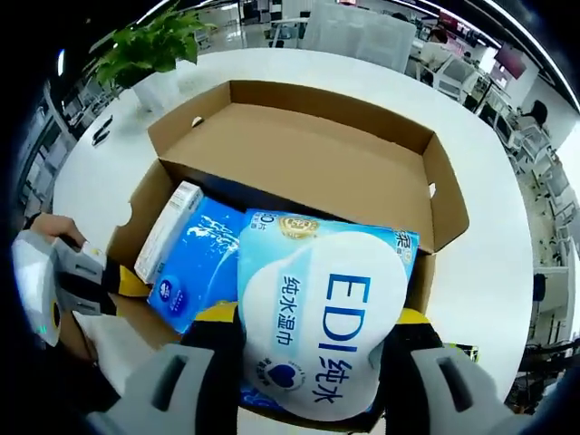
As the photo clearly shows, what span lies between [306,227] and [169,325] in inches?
6.30

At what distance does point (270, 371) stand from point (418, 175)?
0.22m

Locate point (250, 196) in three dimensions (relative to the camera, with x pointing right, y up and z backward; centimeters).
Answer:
(-4.4, 2.2, -15.9)

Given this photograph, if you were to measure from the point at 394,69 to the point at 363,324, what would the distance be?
2.880 ft

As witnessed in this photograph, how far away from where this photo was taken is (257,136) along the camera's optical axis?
187 mm

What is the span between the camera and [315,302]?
0.256 ft

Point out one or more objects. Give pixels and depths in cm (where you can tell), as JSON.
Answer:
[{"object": "potted plant", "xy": [150, 45]}, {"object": "open cardboard shoe box", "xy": [298, 172], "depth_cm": 16.1}]

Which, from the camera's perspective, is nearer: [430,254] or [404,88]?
[430,254]

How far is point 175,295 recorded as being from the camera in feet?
0.45

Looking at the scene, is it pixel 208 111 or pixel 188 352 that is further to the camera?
pixel 208 111

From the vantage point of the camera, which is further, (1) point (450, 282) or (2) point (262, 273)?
(1) point (450, 282)

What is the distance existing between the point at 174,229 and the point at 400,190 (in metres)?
0.22

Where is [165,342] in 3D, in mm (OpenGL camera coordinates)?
(-113, -100, -104)

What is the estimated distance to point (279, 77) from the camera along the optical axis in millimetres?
411

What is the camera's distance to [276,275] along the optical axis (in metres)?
0.08

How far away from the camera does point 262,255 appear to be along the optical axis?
0.278ft

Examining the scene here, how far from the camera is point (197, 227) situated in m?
0.17

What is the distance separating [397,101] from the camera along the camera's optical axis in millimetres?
379
